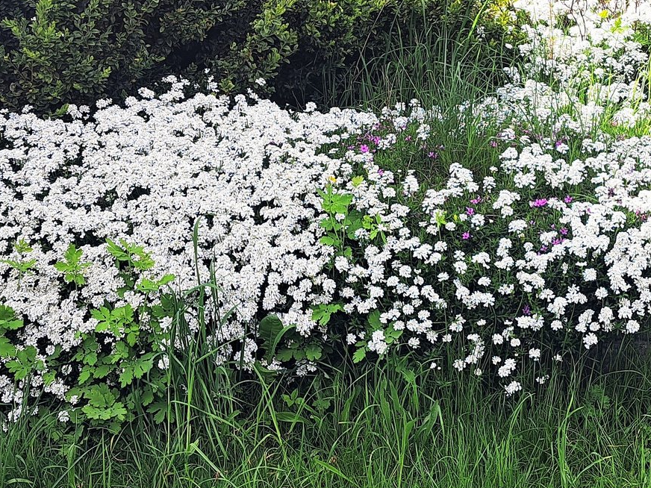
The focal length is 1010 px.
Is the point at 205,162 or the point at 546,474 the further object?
the point at 205,162

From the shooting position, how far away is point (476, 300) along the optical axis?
242 cm

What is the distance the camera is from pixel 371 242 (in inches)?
104

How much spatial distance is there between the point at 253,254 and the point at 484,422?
0.71 meters

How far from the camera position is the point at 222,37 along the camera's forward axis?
3.32m

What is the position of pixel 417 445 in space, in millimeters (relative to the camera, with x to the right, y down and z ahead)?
(224, 483, 2445)

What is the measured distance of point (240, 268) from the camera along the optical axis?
264cm

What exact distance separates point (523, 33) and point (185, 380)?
204 centimetres

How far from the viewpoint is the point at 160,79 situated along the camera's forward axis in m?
3.31

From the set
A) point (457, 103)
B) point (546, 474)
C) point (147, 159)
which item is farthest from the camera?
point (457, 103)

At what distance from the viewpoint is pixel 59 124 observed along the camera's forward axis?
2918mm

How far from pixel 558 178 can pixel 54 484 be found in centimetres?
149

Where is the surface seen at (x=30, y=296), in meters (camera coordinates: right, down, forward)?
(-0.73, 0.13, 2.57)

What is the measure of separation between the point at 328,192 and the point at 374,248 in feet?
0.60

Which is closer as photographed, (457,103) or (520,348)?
(520,348)

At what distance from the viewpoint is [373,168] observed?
2.80 meters

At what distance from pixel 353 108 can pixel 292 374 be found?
4.08 feet

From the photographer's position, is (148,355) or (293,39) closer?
(148,355)

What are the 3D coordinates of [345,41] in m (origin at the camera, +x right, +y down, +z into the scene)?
(0.07, -0.69, 3.38)

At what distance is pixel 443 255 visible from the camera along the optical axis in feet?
8.45

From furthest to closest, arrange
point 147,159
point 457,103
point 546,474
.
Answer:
point 457,103, point 147,159, point 546,474

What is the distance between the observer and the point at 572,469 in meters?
2.40

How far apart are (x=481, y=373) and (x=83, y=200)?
3.76 ft
